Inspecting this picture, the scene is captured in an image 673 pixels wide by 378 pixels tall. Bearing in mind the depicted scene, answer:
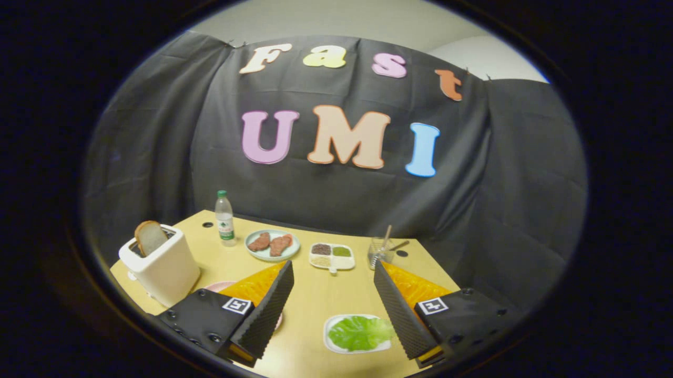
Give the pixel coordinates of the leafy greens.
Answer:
[362, 333]

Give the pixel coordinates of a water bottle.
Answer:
(225, 218)

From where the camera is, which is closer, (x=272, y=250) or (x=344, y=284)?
(x=344, y=284)

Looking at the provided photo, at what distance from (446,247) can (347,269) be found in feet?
2.29

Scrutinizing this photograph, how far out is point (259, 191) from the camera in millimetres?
836

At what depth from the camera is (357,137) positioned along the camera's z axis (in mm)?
777

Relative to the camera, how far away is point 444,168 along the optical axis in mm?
790

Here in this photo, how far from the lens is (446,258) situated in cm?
85.9

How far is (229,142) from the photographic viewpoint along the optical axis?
2.484 feet

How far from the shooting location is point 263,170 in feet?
2.67

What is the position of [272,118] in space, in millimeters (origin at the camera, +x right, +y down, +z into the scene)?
(-349, -449, 747)

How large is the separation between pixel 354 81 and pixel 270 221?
975 mm

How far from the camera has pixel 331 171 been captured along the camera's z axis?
82.1 centimetres

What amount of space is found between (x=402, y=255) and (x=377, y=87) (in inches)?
36.70

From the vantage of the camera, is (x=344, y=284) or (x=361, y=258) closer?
(x=344, y=284)

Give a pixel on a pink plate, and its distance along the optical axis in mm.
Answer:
(217, 287), 305 mm

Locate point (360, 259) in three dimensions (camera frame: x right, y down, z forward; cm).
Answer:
(7.5, 27.1, 59.5)

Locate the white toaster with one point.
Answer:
(163, 265)

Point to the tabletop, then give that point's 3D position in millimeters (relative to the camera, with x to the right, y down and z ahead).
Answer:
(310,294), at (-82, 308, 392)

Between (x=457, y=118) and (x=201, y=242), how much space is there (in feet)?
4.75

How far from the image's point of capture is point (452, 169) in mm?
772

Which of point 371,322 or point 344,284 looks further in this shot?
point 344,284
